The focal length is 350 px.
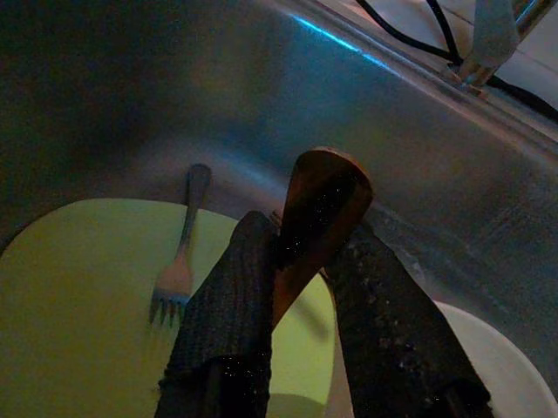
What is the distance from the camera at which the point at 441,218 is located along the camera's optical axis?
1.083ft

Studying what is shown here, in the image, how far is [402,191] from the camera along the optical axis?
332 millimetres

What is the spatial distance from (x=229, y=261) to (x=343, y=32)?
10.81 inches

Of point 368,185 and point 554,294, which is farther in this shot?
point 554,294

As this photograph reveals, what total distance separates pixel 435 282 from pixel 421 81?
19.2 centimetres

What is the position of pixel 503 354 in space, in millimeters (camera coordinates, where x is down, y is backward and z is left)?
(98, -228, -147)

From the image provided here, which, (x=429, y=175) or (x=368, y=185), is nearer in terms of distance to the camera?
(x=368, y=185)

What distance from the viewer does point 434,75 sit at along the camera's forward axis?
0.972 feet

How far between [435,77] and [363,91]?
0.204 ft

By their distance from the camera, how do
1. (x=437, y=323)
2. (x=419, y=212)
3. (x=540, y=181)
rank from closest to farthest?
(x=437, y=323) → (x=540, y=181) → (x=419, y=212)

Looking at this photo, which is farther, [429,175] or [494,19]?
[429,175]

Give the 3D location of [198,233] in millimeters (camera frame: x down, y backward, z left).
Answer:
(24, -295, 67)

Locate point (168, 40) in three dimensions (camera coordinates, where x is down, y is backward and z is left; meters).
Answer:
(-0.123, -0.263, 0.082)

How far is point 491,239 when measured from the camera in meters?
0.318

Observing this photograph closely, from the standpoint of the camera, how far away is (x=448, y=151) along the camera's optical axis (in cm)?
29.8

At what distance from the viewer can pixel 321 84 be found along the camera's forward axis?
0.303 m

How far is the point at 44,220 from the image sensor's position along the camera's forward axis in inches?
9.74

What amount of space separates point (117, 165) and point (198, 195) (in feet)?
0.243

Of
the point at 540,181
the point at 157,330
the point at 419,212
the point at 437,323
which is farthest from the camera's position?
the point at 419,212

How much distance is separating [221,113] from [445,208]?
0.223 meters

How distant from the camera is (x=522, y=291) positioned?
315 millimetres

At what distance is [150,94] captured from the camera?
28.0cm

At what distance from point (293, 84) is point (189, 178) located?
0.432 ft
